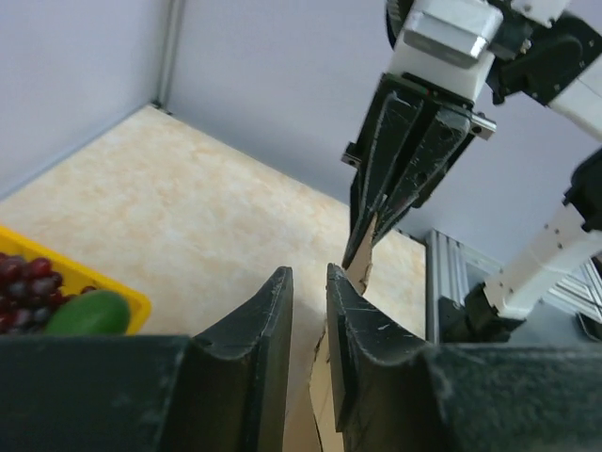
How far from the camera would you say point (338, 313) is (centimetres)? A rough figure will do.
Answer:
around 9 centimetres
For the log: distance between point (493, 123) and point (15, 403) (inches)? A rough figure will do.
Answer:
around 10 inches
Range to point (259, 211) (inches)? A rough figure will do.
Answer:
around 28 inches
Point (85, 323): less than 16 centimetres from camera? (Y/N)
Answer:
N
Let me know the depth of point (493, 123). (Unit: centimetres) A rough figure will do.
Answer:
around 23 centimetres
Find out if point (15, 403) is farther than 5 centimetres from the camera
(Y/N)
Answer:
N
